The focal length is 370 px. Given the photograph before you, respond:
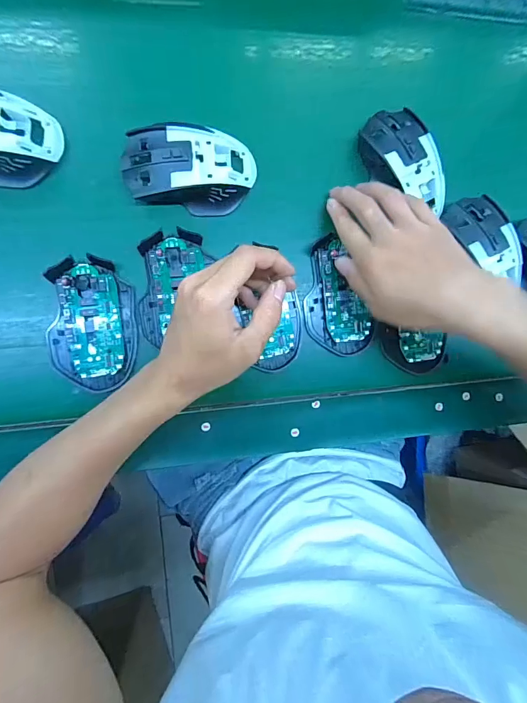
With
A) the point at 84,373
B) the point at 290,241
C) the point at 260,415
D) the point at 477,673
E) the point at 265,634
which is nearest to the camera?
the point at 477,673

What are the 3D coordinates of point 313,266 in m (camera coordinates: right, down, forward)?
(0.049, -0.083, 0.361)

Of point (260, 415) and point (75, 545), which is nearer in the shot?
point (260, 415)

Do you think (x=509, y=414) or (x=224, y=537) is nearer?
(x=509, y=414)

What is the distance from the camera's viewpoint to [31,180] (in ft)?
1.069

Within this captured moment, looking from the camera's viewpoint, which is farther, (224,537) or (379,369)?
(224,537)

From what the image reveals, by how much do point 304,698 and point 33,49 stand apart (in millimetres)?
536

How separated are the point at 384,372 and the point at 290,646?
0.800 feet

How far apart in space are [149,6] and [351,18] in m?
0.193

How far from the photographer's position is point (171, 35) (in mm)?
355

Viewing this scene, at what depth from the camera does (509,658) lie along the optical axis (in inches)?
9.02

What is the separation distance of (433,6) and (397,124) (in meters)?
0.141

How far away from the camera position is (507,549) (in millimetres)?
561

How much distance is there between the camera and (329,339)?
1.199 feet

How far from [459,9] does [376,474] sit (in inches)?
21.05

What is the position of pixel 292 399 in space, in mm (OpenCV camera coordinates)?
(28, 47, 363)

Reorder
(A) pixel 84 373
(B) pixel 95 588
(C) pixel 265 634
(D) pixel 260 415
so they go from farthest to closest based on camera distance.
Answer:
(B) pixel 95 588 → (D) pixel 260 415 → (A) pixel 84 373 → (C) pixel 265 634

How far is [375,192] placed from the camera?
1.058 feet

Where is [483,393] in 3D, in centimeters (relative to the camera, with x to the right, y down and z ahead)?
(23.0, 4.4, 38.7)

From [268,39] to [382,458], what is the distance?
51.1 cm

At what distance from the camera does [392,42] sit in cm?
37.0

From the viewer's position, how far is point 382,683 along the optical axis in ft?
0.736

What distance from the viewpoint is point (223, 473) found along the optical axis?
503mm
